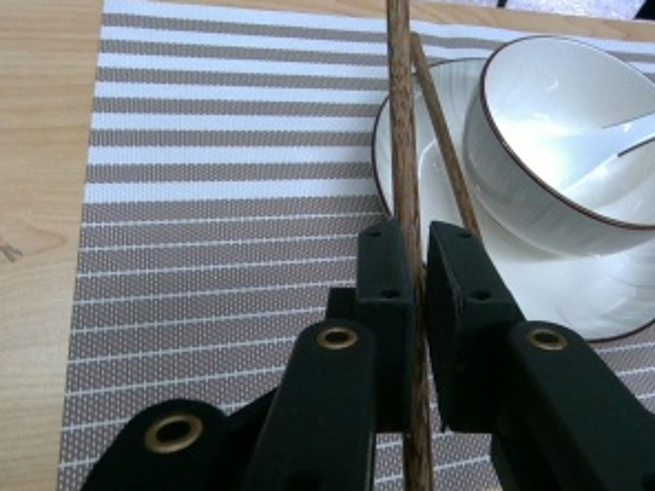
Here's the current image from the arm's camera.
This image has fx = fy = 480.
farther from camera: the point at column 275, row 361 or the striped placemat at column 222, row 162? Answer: The striped placemat at column 222, row 162 is deeper.
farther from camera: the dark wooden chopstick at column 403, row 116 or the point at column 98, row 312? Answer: The point at column 98, row 312 is deeper.
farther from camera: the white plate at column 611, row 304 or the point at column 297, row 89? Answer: The point at column 297, row 89 is deeper.
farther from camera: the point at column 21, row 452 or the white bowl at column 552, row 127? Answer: The white bowl at column 552, row 127 is deeper.
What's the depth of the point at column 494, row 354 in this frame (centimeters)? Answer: Its depth is about 7.6 centimeters.
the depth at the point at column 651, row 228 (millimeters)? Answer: 185 millimeters, roughly.
